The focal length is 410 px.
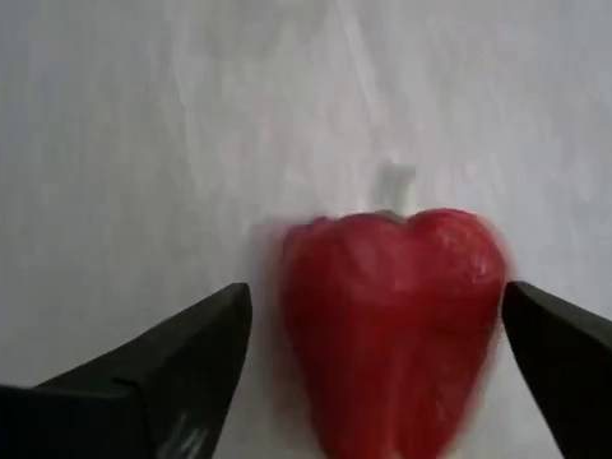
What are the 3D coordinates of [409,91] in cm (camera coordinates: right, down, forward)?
(4.8, -6.3, 18.8)

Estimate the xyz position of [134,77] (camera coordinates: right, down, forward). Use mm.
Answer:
(-77, -69, 193)

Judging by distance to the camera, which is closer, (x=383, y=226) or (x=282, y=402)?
(x=383, y=226)

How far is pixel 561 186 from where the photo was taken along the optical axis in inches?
6.93

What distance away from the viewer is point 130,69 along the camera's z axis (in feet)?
0.638

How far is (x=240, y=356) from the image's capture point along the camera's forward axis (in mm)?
101

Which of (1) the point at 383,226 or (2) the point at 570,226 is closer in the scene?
(1) the point at 383,226

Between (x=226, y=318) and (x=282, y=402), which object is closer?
(x=226, y=318)

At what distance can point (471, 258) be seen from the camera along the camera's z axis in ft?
0.354

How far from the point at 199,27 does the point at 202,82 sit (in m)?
0.029

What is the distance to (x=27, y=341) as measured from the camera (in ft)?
0.559

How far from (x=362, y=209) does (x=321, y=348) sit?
7.9cm

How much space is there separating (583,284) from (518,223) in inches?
1.45

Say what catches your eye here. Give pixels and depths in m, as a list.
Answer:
- red bell pepper [392, 324]: 0.105 m

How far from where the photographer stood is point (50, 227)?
18.1 cm

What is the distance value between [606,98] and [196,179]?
191 millimetres

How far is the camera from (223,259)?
17.5 cm

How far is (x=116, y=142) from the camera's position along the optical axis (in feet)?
0.614
